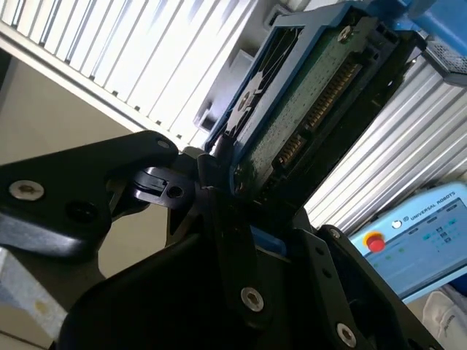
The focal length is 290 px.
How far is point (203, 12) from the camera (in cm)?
40.0
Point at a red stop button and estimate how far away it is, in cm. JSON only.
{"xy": [375, 242], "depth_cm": 50.0}
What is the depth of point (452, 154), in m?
0.487
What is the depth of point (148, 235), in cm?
162.6
